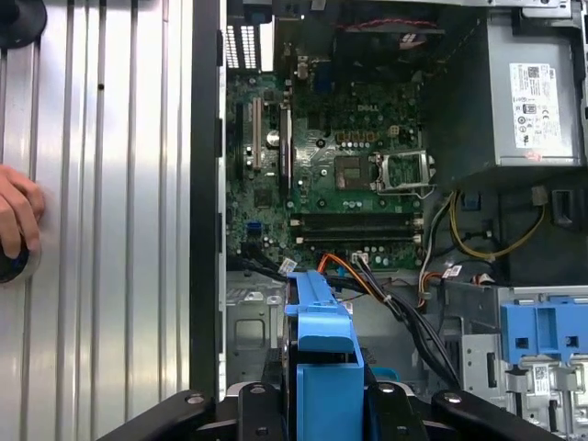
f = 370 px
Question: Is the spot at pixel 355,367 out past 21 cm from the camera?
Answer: No

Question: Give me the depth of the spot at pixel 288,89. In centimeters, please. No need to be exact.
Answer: 45

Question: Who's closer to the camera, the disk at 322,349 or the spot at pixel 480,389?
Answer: disk at 322,349

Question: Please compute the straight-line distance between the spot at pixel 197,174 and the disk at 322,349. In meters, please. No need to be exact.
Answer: 0.20

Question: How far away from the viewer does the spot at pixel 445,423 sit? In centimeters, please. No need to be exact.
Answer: 11

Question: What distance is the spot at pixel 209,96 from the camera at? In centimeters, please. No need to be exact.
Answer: 29

